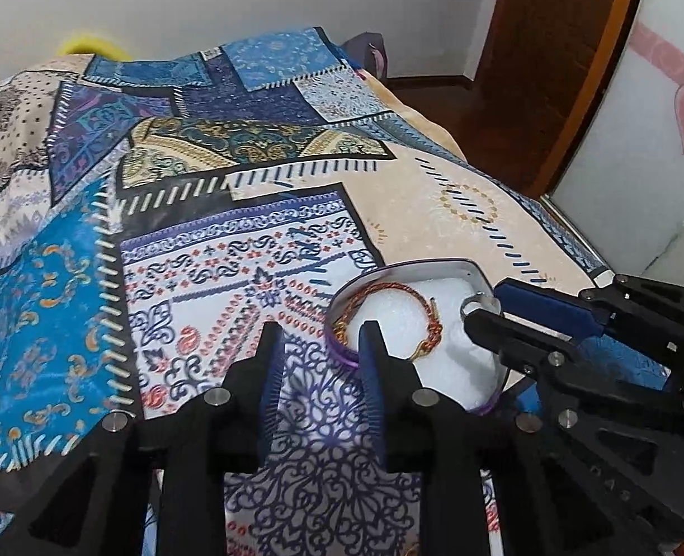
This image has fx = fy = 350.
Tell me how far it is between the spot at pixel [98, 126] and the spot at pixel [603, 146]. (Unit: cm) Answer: 129.4 cm
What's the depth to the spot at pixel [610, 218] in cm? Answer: 90.2 cm
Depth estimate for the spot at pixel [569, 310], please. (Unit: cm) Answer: 12.8 cm
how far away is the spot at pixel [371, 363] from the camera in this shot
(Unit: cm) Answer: 9.8 cm
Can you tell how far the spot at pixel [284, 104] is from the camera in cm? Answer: 50.3 cm
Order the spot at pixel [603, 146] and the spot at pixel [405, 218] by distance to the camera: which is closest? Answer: the spot at pixel [405, 218]
